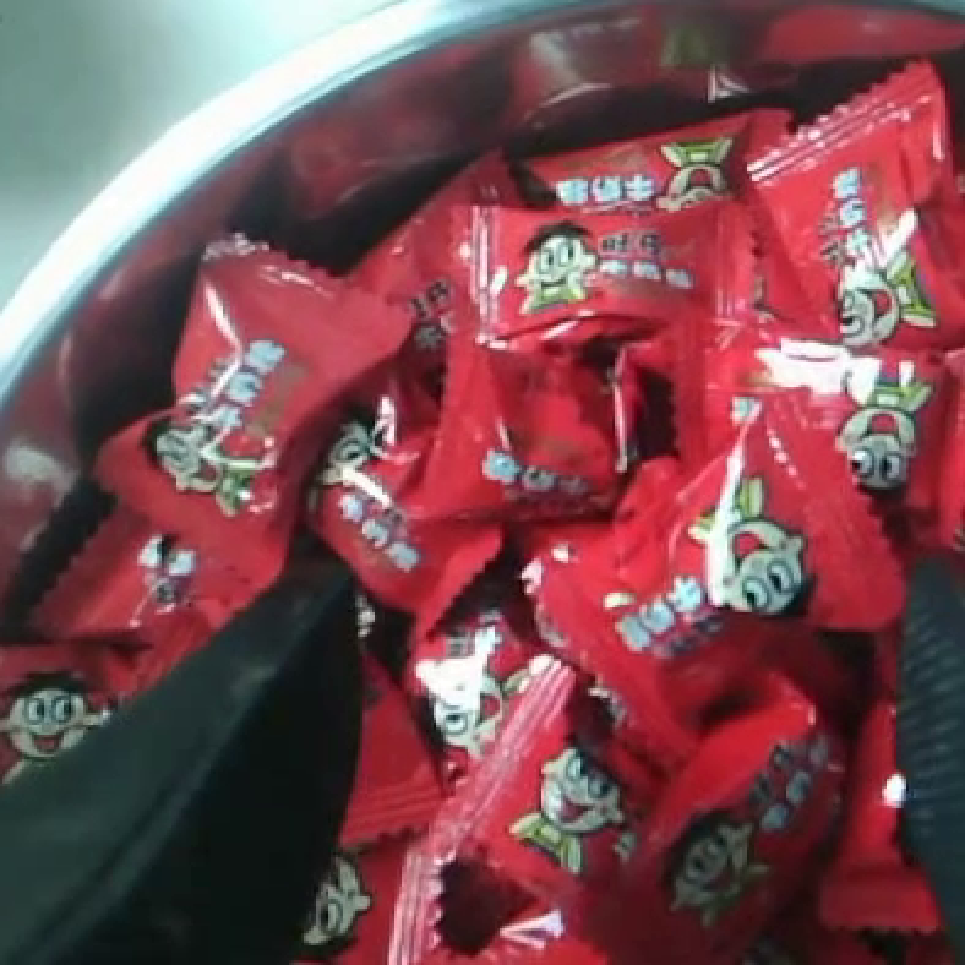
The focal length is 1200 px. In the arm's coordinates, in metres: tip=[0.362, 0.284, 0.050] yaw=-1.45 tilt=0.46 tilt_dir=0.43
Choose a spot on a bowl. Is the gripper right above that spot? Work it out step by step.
Bowl: at (525, 52)
Going straight down, the gripper lands at: (655, 617)
Offset right in the image ≈ -0.021 m
Offset up in the image ≈ 0.073 m
Image right, in the arm's axes = (cos(yaw), sin(yaw)) = (cos(-1.45), sin(-1.45)) = (0.121, -0.993)
Image up, in the arm's axes = (-sin(yaw), cos(yaw)) = (0.993, 0.121)
Move = offset right · image right + offset up · image up = -0.021 · (0.121, -0.993) + 0.073 · (0.993, 0.121) = (0.070, 0.030) m
Target = tip + move = (0.362, 0.284) + (0.070, 0.030) = (0.432, 0.314) m
Length of the move = √(0.070² + 0.030²) = 0.076 m
Lined up (within 0.02 m)? 0.076 ≥ 0.02, so no
